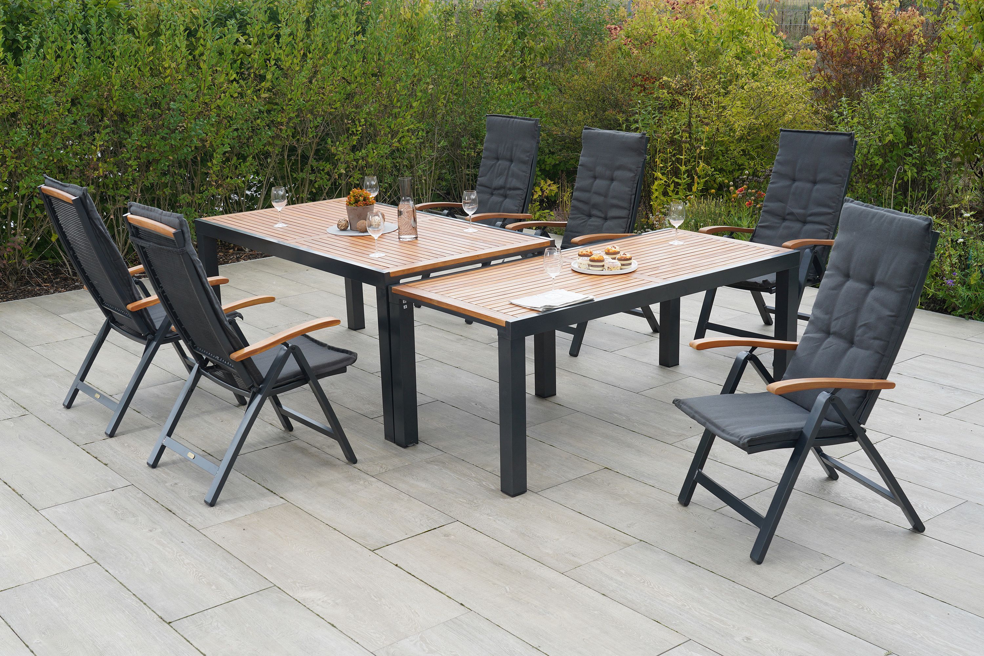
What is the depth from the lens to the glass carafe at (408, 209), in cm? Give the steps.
Edge pixels: (404, 177), (407, 241)
Actual size across the view ≈ 30.3 cm
Apparent size = √((407 − 404)² + (241 − 177)²) = 64 px
Focal length ≈ 1090 px
Distance = focal length × actual size ÷ apparent size = 1090 × 30.3 ÷ 64 = 516.0 cm
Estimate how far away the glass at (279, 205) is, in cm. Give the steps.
Edge pixels: (278, 187), (280, 227)
Actual size across the view ≈ 21.6 cm
Apparent size = √((280 − 278)² + (227 − 187)²) = 40 px
Distance = focal length × actual size ÷ apparent size = 1090 × 21.6 ÷ 40 = 588.6 cm
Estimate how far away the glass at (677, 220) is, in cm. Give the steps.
Edge pixels: (676, 201), (676, 244)
Actual size across the view ≈ 21.8 cm
Apparent size = 244 − 201 = 43 px
Distance = focal length × actual size ÷ apparent size = 1090 × 21.8 ÷ 43 = 552.6 cm
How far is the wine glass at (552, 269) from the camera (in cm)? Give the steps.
Edge pixels: (547, 247), (552, 286)
Actual size across the view ≈ 16.2 cm
Apparent size = √((552 − 547)² + (286 − 247)²) = 39 px
Distance = focal length × actual size ÷ apparent size = 1090 × 16.2 ÷ 39 = 452.8 cm
